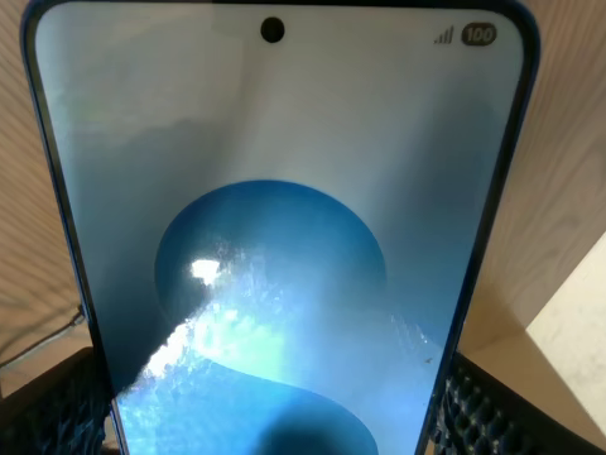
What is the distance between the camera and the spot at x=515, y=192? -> about 36.7 cm
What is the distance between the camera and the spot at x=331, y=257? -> about 7.7 cm
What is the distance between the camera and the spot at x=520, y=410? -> about 6.8 cm
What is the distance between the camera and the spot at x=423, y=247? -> about 7.6 cm
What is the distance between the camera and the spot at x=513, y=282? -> about 60.0 cm
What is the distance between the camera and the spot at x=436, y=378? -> about 8.8 cm
